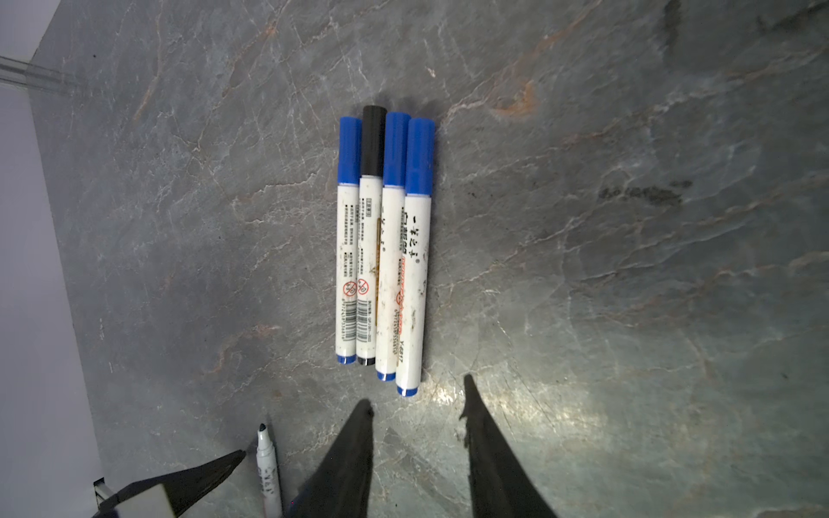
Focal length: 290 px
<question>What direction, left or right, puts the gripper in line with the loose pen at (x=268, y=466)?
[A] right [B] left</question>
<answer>B</answer>
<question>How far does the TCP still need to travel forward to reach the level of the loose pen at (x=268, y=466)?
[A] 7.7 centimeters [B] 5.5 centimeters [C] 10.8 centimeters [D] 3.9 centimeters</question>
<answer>A</answer>
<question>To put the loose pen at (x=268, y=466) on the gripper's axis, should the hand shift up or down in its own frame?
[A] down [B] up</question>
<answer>A</answer>
